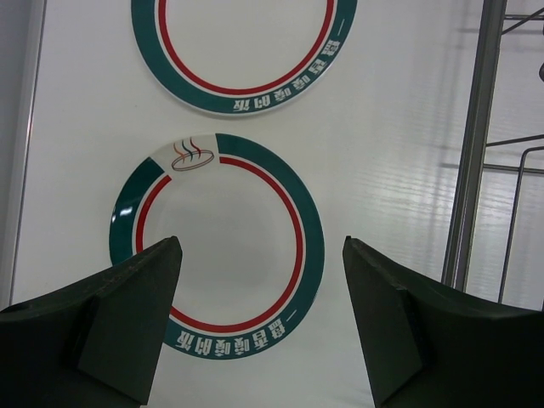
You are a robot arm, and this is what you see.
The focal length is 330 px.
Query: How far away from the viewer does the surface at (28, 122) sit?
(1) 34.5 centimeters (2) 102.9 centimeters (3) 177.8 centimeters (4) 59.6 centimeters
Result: 1
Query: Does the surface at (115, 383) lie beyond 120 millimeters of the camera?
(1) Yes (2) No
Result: 2
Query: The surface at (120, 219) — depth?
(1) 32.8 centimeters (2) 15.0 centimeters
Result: 1
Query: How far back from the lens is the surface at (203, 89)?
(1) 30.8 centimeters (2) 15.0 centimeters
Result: 1
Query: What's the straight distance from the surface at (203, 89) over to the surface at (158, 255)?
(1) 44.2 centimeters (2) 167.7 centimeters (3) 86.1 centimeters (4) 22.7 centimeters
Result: 4
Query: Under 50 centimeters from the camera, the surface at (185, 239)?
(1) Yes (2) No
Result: 1
